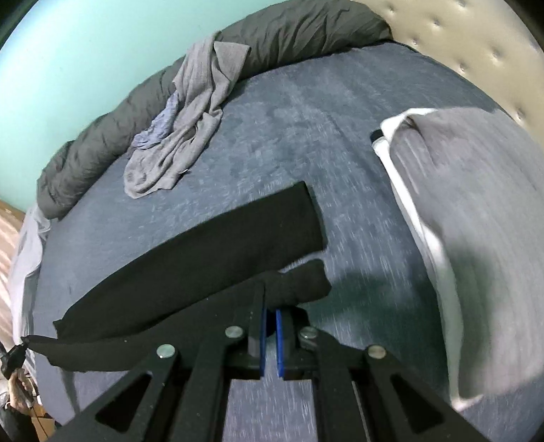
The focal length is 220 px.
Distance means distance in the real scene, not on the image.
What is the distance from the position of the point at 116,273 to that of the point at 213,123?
0.45 meters

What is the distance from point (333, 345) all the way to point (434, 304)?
22.8 centimetres

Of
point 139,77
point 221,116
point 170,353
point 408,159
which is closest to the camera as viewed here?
point 170,353

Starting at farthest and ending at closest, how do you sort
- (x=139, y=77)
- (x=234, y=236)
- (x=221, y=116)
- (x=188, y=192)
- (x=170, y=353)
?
(x=139, y=77), (x=221, y=116), (x=188, y=192), (x=234, y=236), (x=170, y=353)

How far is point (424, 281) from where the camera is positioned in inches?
8.56

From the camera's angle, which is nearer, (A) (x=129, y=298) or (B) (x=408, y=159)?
(B) (x=408, y=159)

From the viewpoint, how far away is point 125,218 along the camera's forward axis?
1.644 feet

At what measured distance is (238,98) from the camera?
1.910 ft

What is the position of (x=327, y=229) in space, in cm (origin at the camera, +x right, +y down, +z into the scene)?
(8.1, 1.2, 30.8)

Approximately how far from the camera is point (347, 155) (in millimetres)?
357

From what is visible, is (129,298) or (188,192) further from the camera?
(188,192)

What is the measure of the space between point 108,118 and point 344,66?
2.979ft

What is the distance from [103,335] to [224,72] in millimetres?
781

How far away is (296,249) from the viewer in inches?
11.67

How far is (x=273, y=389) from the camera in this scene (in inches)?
8.83

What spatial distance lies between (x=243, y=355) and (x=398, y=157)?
10.36 inches

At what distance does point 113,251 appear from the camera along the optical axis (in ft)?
1.47

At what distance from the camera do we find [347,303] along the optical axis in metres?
0.25

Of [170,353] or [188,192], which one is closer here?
[170,353]

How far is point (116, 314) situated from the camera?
32.6cm

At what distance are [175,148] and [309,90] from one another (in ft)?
1.28

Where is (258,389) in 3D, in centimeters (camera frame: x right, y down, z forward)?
(-1.9, 23.0, 23.0)

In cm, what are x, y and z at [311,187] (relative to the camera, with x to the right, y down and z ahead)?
(6.6, -5.6, 35.3)
